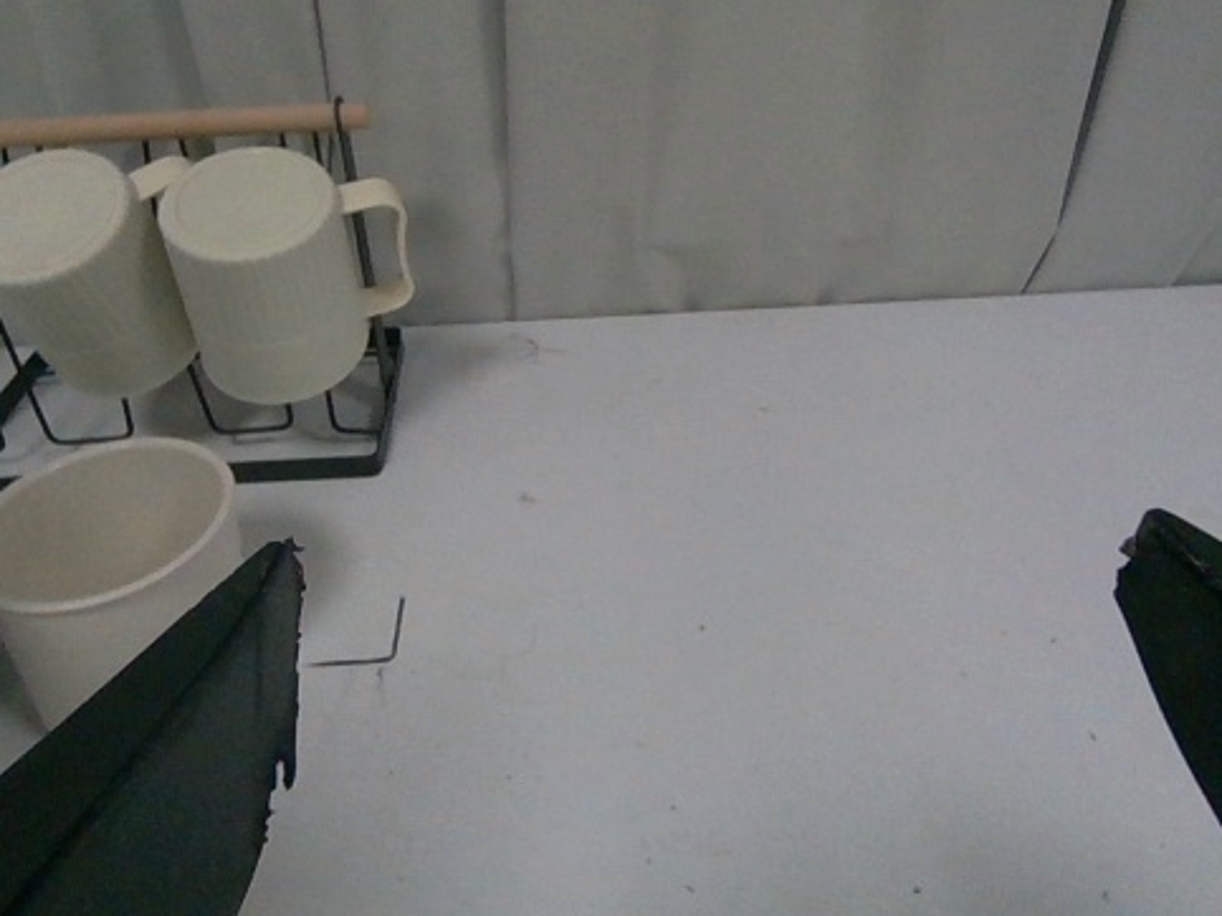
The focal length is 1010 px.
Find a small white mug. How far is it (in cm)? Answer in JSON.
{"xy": [59, 239], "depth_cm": 42.3}
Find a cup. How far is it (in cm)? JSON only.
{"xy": [110, 542], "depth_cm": 41.8}
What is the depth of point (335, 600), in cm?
45.3
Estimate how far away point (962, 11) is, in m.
0.541
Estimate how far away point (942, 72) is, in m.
0.562
